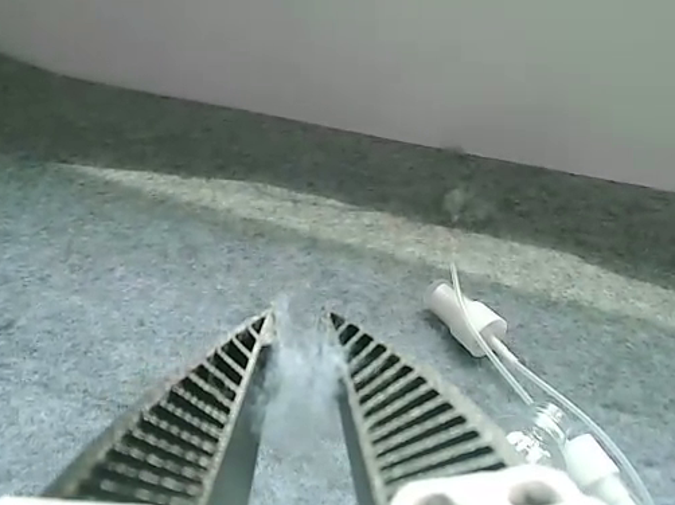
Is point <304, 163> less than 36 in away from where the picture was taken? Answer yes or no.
yes
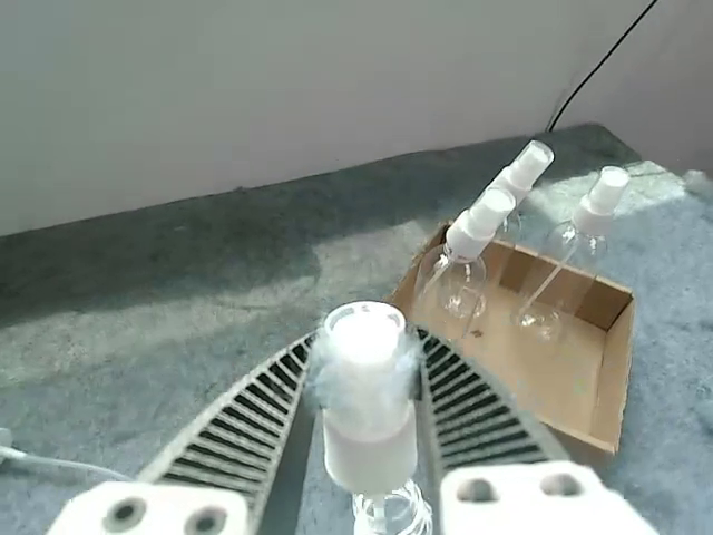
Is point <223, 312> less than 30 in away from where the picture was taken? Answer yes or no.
yes
